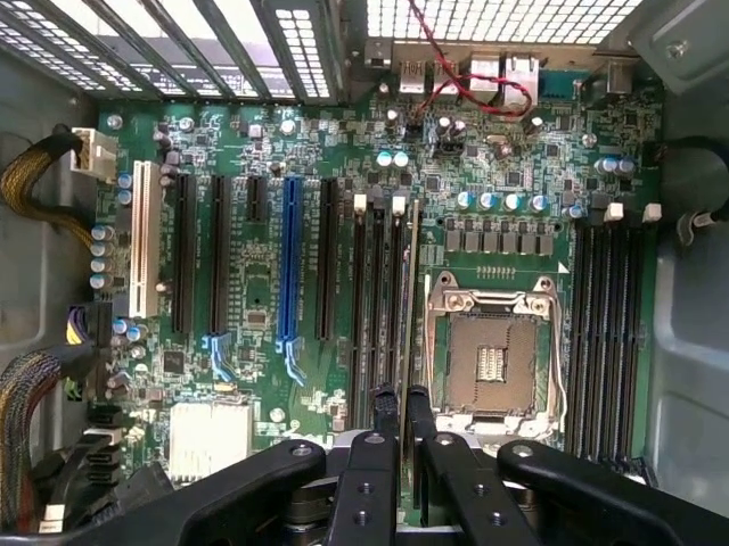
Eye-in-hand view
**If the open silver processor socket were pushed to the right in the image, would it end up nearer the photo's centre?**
No.

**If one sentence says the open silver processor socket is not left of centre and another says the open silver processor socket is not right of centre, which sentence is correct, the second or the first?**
The first.

